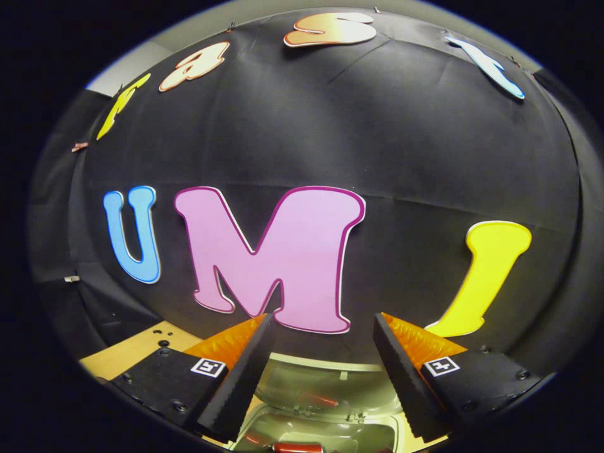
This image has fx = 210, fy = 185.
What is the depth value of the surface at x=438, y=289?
26.3 centimetres

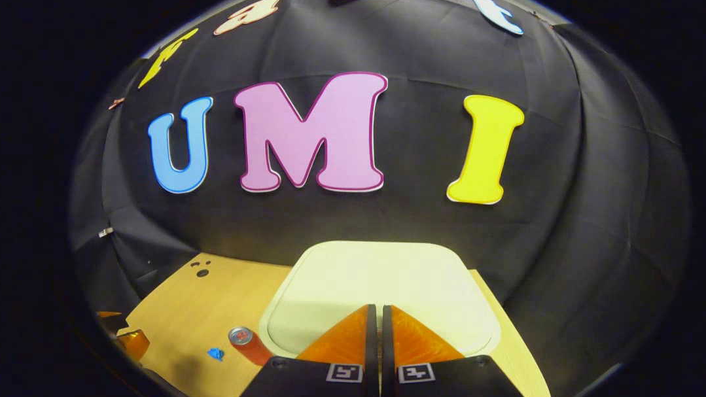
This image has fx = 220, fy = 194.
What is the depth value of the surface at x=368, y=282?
20.8 centimetres

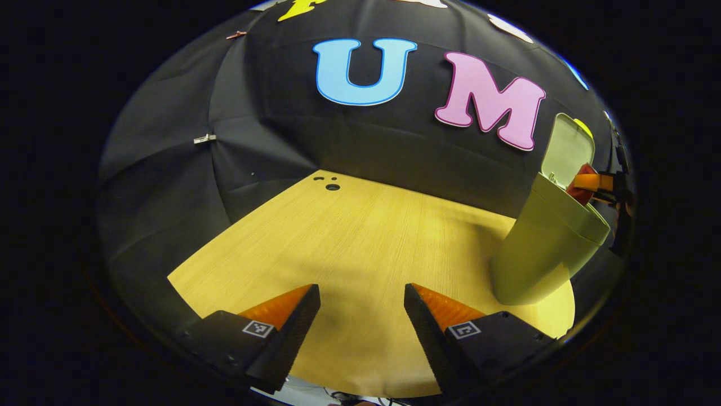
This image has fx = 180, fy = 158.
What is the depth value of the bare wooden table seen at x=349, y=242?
43.5 centimetres

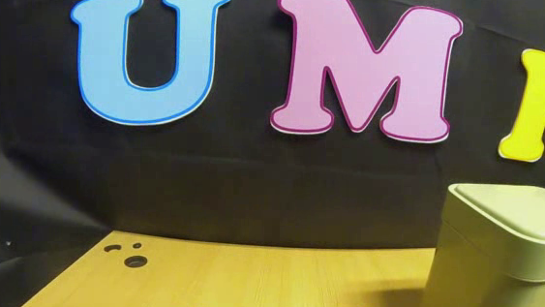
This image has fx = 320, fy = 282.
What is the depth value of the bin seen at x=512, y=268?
19.2 centimetres

